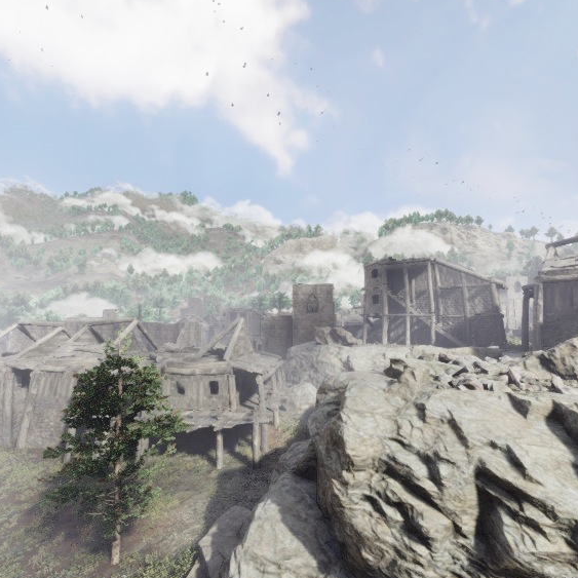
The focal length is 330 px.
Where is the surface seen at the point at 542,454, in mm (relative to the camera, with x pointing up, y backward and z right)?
(-3396, -6749, 5189)

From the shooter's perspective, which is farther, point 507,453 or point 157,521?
point 157,521

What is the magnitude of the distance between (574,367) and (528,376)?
301 cm

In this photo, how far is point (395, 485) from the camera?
24.8 feet

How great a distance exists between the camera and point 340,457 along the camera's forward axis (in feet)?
27.6

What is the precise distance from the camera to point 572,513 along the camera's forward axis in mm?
5955

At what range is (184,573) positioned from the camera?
1106 cm

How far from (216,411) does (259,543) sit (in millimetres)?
13595

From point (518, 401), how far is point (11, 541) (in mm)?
19281

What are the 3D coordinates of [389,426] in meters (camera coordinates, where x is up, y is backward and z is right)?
(-3.53, -8.45, 2.57)

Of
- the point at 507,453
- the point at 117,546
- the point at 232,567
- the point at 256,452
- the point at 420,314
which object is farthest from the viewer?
the point at 420,314

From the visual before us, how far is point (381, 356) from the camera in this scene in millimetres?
29694

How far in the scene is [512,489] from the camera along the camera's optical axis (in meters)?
6.49

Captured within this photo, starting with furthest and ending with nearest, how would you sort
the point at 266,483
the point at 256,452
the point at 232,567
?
the point at 256,452 → the point at 266,483 → the point at 232,567

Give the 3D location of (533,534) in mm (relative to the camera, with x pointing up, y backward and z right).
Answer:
(-4504, -6071, 4474)

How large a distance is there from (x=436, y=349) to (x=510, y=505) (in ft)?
35.2

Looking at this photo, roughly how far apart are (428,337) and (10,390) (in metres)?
35.6

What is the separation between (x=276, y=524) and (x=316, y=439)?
2.45 m

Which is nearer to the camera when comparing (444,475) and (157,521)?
(444,475)

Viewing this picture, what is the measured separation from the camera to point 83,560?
12.2 metres

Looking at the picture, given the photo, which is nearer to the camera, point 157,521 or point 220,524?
point 220,524

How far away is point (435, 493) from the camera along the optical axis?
7.05 meters

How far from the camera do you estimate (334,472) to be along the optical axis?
8.38m
